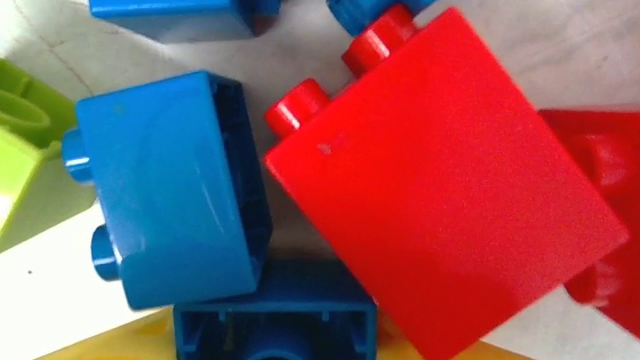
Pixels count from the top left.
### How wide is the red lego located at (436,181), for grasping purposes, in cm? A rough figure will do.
Looks like 3 centimetres.

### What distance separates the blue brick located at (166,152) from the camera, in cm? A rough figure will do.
Somewhere near 6 centimetres.

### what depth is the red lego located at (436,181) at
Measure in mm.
59 millimetres from the camera.

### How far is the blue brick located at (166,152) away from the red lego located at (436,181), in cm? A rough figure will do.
approx 4 centimetres

